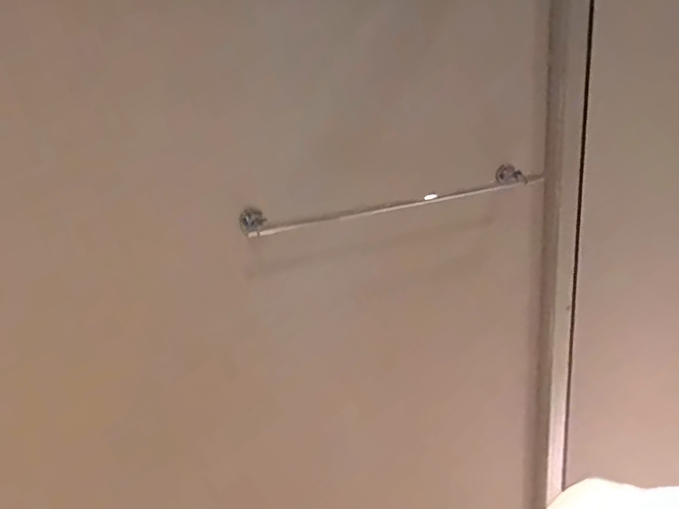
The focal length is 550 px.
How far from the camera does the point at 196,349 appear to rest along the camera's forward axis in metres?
0.981

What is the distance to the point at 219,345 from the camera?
38.44 inches

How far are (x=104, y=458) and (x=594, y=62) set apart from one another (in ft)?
3.635

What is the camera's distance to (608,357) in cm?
102.8

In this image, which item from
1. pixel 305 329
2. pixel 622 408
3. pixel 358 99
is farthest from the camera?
pixel 358 99

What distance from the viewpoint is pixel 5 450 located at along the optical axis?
0.910m

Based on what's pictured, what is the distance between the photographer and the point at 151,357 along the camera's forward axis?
985mm

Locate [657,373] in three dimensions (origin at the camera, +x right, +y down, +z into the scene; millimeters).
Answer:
(556, 208, 965)

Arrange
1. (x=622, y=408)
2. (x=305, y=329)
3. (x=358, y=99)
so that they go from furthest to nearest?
(x=358, y=99)
(x=622, y=408)
(x=305, y=329)

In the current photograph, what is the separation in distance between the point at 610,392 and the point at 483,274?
332 millimetres

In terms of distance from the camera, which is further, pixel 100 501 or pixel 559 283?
pixel 559 283

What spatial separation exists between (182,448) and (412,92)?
0.833 meters

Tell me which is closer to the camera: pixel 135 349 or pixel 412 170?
pixel 135 349

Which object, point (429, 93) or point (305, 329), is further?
point (429, 93)

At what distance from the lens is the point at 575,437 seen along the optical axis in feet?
3.803

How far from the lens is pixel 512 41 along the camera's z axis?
95.7 cm

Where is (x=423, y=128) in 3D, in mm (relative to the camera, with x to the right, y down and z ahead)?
(182, -274, 1202)

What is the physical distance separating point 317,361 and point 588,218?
555 millimetres

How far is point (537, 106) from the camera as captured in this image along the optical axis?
0.974 meters

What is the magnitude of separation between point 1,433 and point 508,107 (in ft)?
3.405

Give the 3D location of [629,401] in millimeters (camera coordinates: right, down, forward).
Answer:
(553, 280, 1053)

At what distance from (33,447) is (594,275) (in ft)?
3.329

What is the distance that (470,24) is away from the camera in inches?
39.76
